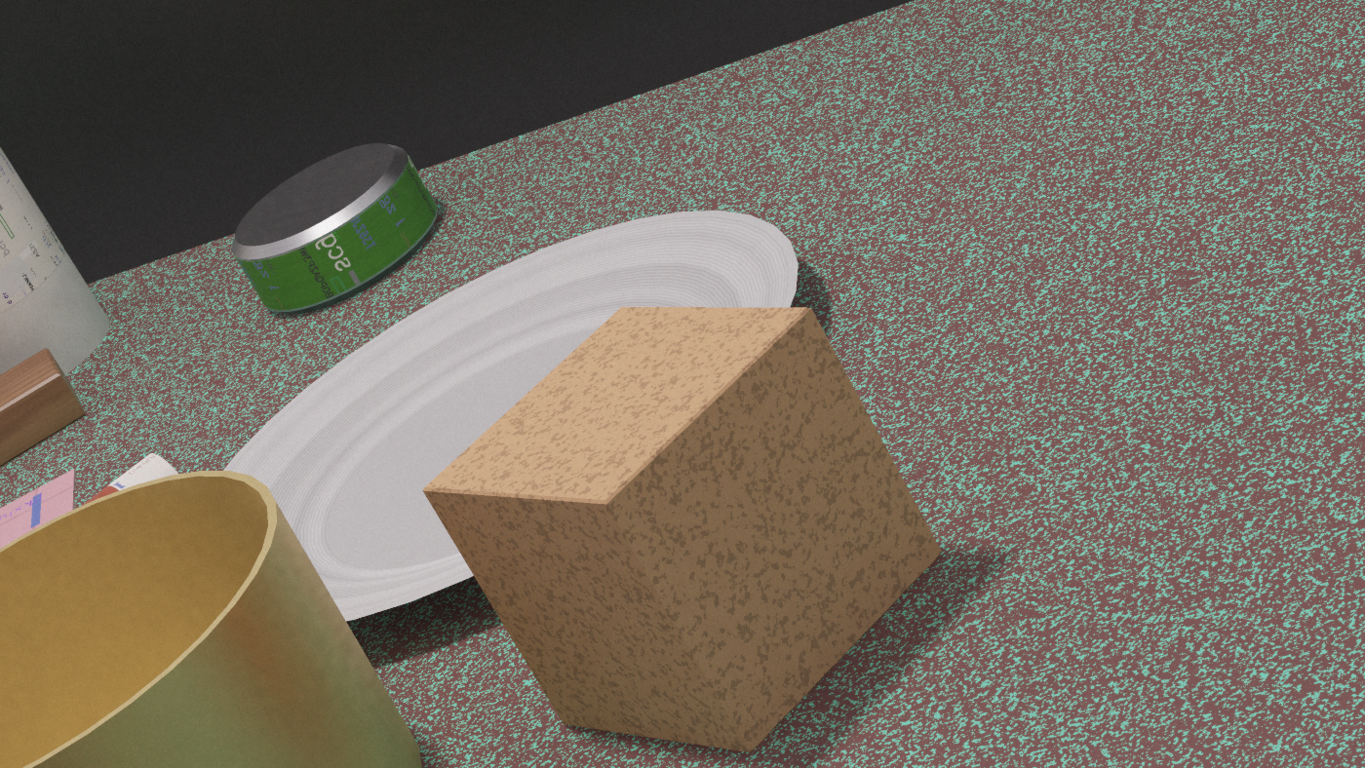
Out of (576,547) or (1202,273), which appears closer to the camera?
(576,547)

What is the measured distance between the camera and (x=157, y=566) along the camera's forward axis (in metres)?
1.15

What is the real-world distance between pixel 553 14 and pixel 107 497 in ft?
1.80

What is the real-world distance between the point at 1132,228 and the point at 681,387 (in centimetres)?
23.2

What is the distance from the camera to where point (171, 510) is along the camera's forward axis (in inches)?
44.67

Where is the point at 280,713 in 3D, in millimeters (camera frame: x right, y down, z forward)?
(-116, 96, 1030)

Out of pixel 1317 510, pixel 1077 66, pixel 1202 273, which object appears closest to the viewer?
pixel 1317 510

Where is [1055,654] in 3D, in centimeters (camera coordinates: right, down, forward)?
(10.3, 7.4, 97.8)

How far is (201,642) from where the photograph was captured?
1009 mm

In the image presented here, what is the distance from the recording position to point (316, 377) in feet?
4.67

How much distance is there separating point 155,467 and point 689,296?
21.3 centimetres

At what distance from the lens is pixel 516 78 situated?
1.66 meters

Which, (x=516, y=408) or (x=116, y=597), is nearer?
(x=516, y=408)

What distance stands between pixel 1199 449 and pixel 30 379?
2.110 feet

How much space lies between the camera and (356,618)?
1.17m

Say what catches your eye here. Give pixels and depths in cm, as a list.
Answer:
- can (334, 228): 146.8 cm

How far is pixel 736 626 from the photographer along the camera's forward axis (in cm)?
100.6

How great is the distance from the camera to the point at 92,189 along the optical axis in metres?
1.76
